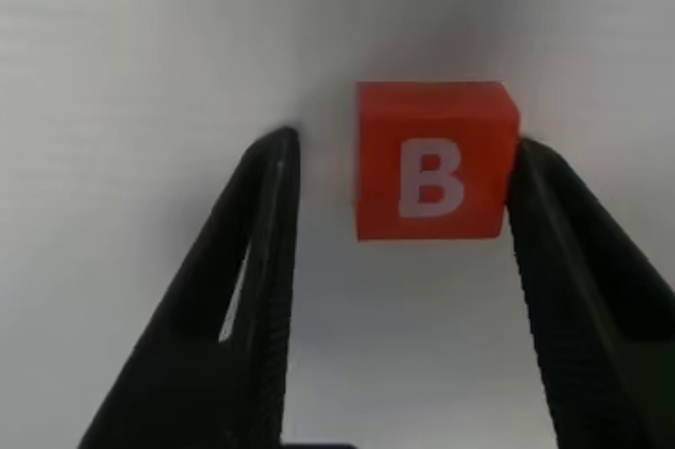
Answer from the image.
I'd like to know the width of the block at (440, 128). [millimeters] It's about 30 millimeters across.
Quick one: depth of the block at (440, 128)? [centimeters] 11.0 centimeters, roughly.
